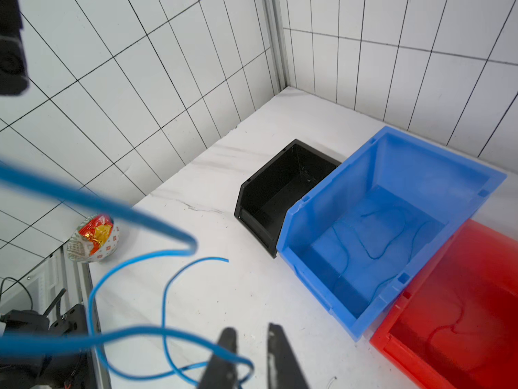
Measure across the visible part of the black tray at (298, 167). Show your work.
Real size ≈ 18.3 cm
Edges: (250, 231), (310, 146)
Apparent size = √((310 − 250)² + (231 − 146)²) = 104 px
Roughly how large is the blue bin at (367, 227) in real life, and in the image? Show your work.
Real size ≈ 24.7 cm
Edges: (309, 289), (439, 147)
Apparent size = √((439 − 309)² + (289 − 147)²) = 193 px
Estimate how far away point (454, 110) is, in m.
0.413
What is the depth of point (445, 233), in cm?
24.7
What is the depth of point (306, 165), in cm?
46.0
